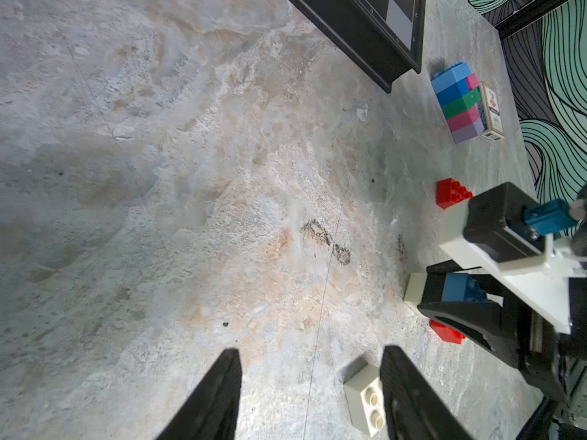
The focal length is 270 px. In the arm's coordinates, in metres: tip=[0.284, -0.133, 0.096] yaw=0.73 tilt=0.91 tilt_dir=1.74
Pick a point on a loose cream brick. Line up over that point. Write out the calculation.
Loose cream brick: at (365, 399)
Going straight down, the gripper lands at: (228, 326)
Error right in the image ≈ 0.101 m
Error up in the image ≈ -0.052 m
Image right, in the arm's axes = (cos(yaw), sin(yaw)) = (cos(0.73), sin(0.73)) = (0.745, 0.667)
Image up, in the arm's axes = (-sin(yaw), cos(yaw)) = (-0.667, 0.745)
Move = error right × image right + error up × image up = 0.101 × (0.745, 0.667) + (-0.052) × (-0.667, 0.745) = (0.110, 0.029) m
New position = tip + move = (0.284, -0.133) + (0.110, 0.029) = (0.394, -0.104) m
Length of the move = √(0.110² + 0.029²) = 0.114 m
Already lined up (within 0.02 m)? 0.114 ≥ 0.02, so no
